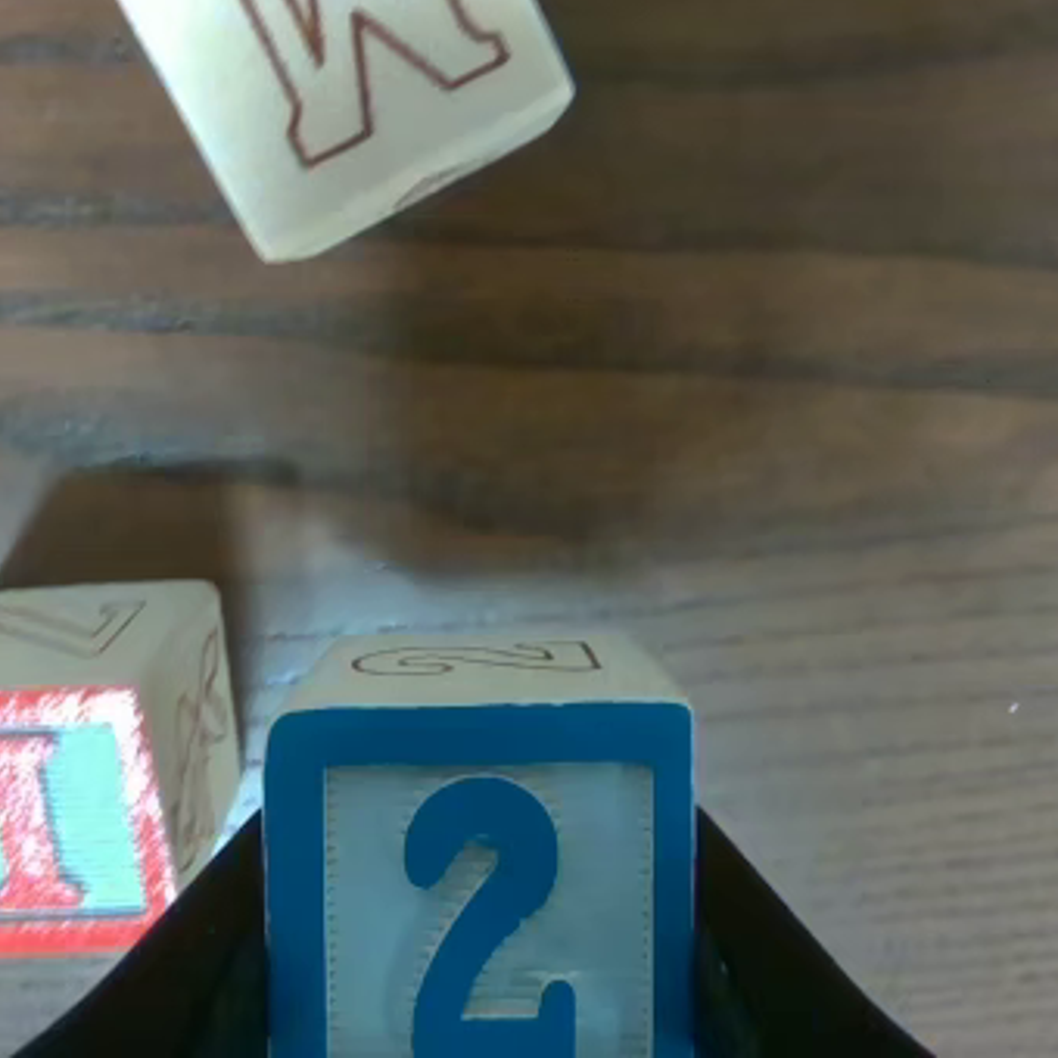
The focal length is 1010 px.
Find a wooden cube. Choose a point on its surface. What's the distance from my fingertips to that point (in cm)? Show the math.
Where the fingertips would meet: pixel (463, 857), depth: about 9.5 cm
Wooden cube: pixel (480, 807), depth: about 7.5 cm
Ahead = object depth - fingertip depth = 7.5 - 9.5 = -2.0 cm
Right of the fingertips: about 0.2 cm
Down from the fingertips: about -1.1 cm
Straight-line distance = sqrt(ahead^2 + right^2 + down^2) = sqrt((-2.0)^2 + 0.2^2 + (-1.1)^2) = 2.3 cm
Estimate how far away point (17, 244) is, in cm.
11.5
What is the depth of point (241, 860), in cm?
7.9
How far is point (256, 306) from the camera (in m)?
0.117
